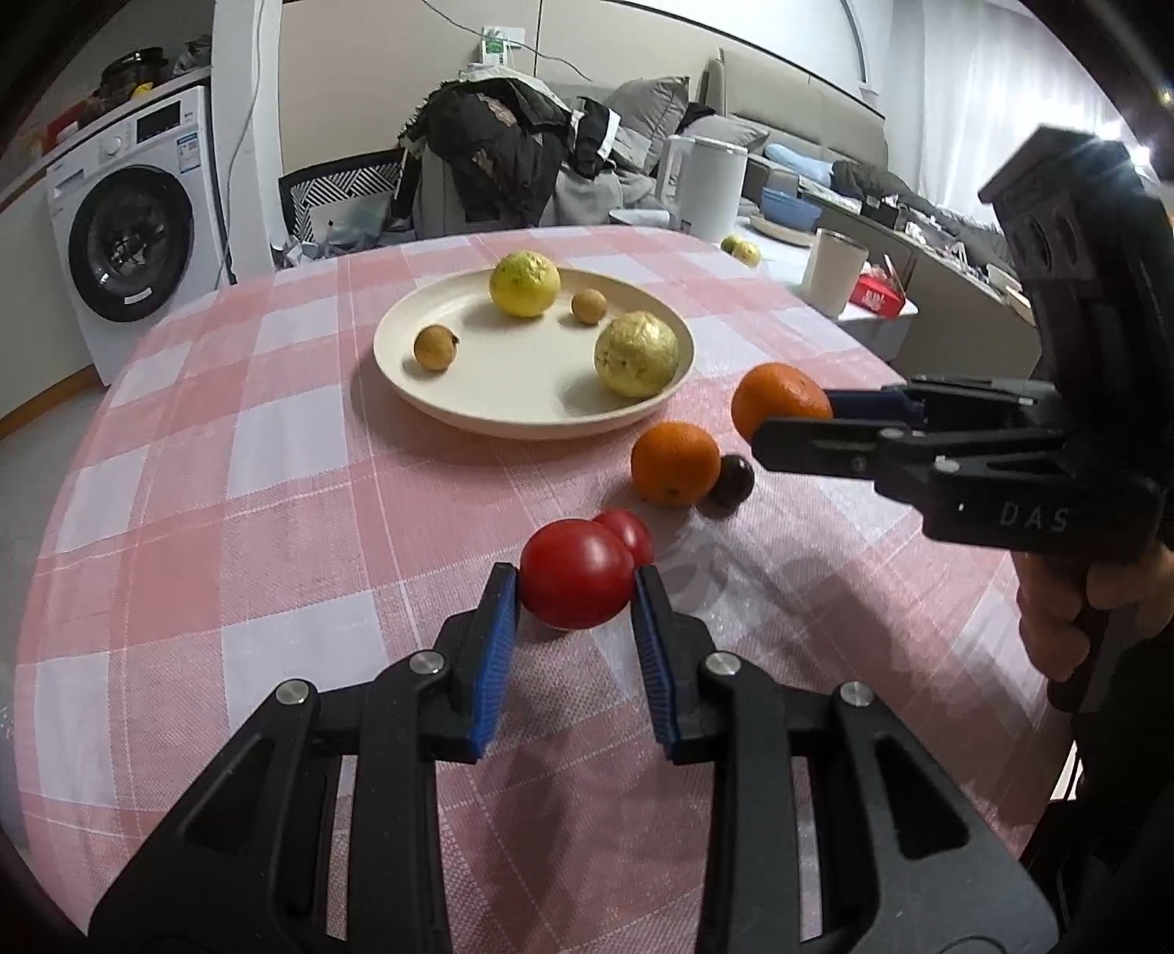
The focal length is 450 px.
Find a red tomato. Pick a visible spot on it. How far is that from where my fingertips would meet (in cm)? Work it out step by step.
Where the fingertips would meet: pixel (572, 578), depth ≈ 13.1 cm
Red tomato: pixel (577, 571), depth ≈ 11.0 cm
Ahead = object depth - fingertip depth = 11.0 - 13.1 = -2.1 cm
Right of the fingertips ≈ 0.1 cm
Down from the fingertips ≈ -0.7 cm
Straight-line distance = √(ahead² + right² + down²) = √((-2.1)² + 0.1² + (-0.7)²) = 2.2 cm
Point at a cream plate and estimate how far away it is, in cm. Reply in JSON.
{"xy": [523, 379], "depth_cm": 26.2}
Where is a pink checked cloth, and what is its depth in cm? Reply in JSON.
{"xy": [258, 518], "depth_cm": 17.7}
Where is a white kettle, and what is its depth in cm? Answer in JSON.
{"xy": [698, 180], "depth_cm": 76.6}
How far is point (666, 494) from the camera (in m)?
0.191
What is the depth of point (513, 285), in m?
0.285
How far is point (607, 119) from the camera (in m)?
1.122
